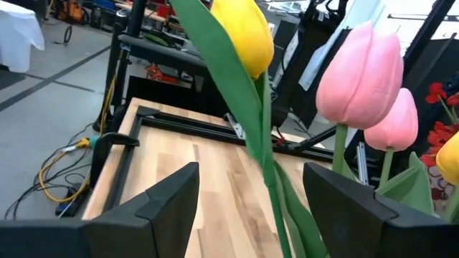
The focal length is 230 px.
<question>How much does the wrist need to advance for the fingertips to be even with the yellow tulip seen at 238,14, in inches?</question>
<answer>approximately 0.8 in</answer>
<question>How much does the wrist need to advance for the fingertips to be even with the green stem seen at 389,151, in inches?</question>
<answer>approximately 2.2 in</answer>
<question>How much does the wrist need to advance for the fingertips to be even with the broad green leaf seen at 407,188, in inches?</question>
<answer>approximately 0.8 in</answer>
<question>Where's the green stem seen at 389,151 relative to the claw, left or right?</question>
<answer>right</answer>
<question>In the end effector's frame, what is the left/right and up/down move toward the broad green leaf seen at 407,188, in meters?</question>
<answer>right: 0.094 m, then down: 0.024 m</answer>
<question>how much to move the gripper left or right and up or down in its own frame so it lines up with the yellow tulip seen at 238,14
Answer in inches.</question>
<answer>left: 0.3 in, then up: 2.7 in</answer>
